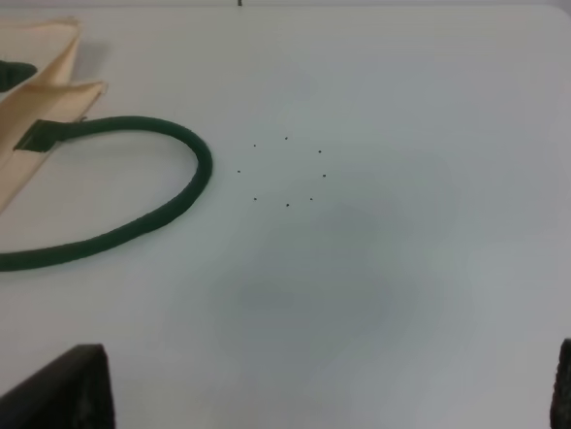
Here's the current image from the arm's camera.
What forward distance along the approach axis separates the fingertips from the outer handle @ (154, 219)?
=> 34.7 cm forward.
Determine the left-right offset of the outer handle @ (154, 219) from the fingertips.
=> 11.9 cm to the left.
